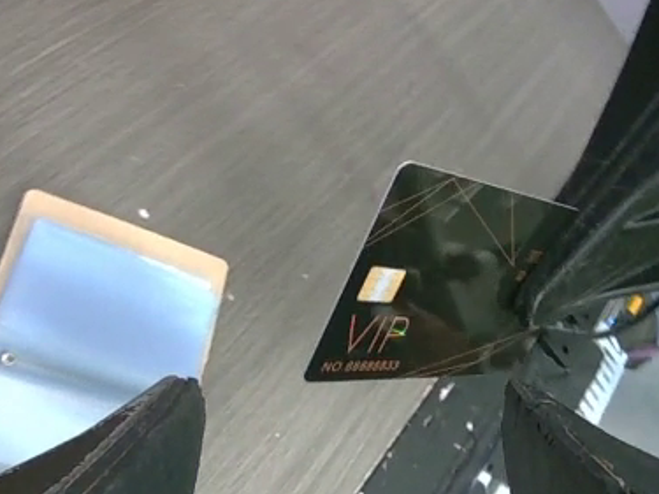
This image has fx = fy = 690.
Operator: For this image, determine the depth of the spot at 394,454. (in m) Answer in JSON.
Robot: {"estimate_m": 0.40}
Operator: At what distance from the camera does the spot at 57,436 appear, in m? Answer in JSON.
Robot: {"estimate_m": 0.30}
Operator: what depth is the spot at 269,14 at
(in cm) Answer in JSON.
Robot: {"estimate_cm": 45}
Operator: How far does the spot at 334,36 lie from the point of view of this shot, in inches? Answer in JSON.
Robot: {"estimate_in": 19}
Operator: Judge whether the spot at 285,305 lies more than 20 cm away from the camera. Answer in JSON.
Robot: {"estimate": true}
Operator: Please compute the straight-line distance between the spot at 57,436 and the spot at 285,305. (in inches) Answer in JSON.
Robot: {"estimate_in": 5}
